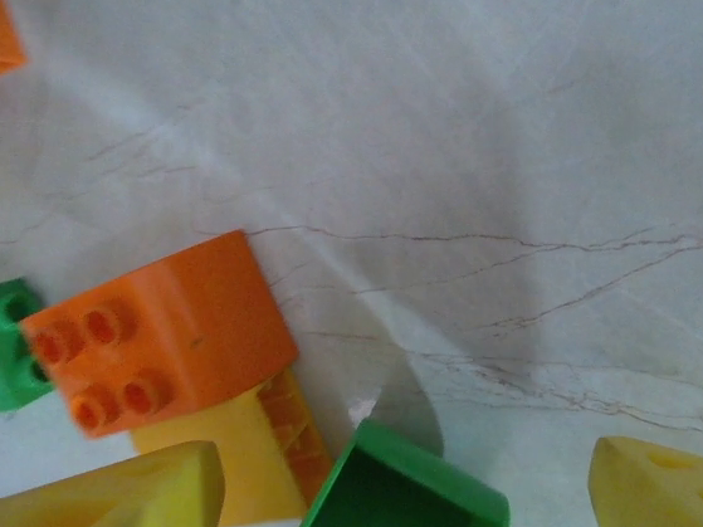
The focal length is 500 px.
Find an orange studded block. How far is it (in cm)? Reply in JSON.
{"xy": [177, 336], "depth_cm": 9.8}
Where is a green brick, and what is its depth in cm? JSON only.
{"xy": [23, 380], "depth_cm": 12.4}
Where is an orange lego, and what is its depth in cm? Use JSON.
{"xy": [274, 458], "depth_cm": 10.6}
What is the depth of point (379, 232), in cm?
10.0
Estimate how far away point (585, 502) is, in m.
0.105
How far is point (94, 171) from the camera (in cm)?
11.5
